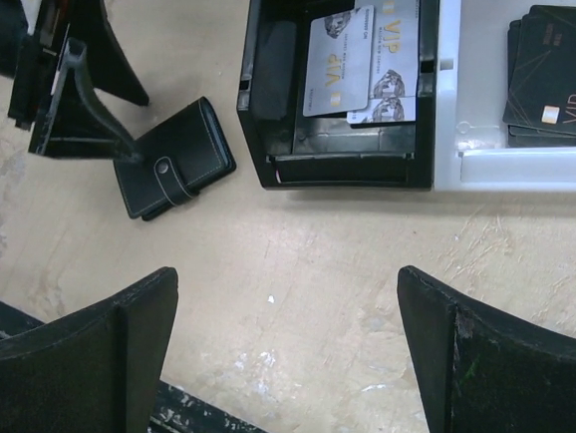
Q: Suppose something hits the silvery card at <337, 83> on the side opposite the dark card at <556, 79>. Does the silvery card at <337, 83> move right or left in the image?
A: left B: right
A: B
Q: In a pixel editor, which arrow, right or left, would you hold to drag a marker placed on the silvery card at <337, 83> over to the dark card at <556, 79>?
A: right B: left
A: A
